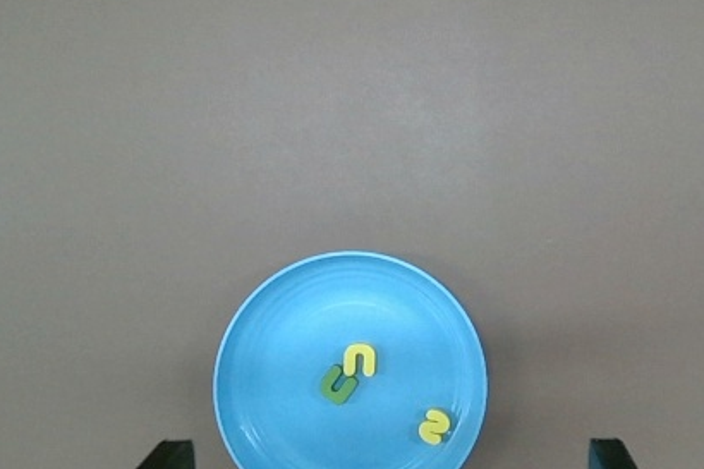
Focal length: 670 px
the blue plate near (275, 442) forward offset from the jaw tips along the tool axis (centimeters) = 32.2
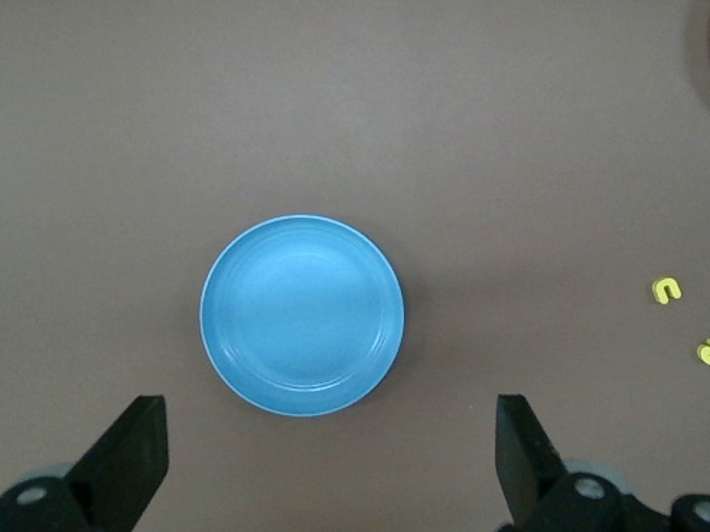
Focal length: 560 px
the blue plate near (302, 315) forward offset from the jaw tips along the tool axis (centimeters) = 39.1
